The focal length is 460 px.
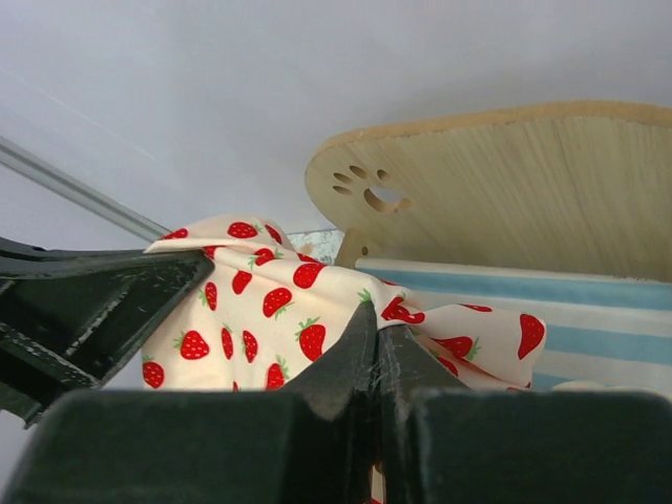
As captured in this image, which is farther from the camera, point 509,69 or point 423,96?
point 423,96

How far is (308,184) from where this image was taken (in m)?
0.436

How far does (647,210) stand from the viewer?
275 mm

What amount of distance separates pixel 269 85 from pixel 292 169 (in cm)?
14.1

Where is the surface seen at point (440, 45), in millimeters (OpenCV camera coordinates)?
(82, -161, 348)

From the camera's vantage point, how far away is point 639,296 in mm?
309

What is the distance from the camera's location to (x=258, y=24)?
0.381 meters

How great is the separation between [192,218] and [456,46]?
58.0 cm

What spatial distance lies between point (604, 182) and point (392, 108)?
0.216m

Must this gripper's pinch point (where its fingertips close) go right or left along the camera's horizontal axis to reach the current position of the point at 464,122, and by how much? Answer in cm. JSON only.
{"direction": "right", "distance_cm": 6.5}

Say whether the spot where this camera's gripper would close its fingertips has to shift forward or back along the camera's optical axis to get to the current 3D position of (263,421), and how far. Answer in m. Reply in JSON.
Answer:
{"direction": "back", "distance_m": 0.116}

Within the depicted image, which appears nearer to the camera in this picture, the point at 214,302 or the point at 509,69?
the point at 214,302

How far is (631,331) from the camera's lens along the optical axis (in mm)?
305

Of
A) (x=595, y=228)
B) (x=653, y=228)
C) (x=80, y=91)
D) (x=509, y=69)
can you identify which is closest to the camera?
(x=653, y=228)

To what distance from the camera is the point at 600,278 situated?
33.3 cm

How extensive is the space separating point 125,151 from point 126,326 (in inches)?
18.33

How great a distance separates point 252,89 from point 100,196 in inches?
18.39

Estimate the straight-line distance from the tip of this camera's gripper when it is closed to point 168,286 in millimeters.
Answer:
142

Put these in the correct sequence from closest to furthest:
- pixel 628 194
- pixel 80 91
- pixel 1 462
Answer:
pixel 628 194, pixel 80 91, pixel 1 462

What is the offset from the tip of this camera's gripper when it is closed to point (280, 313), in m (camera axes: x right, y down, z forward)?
(-0.037, 0.005, 0.043)

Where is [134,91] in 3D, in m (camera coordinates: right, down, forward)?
(-0.215, -0.173, 0.512)

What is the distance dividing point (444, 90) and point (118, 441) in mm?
403

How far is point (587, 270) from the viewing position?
0.375 meters

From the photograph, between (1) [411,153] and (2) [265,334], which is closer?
(2) [265,334]

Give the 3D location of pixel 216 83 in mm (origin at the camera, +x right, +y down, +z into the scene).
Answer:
(-116, -167, 463)

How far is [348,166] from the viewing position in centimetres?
37.5

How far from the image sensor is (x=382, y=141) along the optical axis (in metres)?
0.321
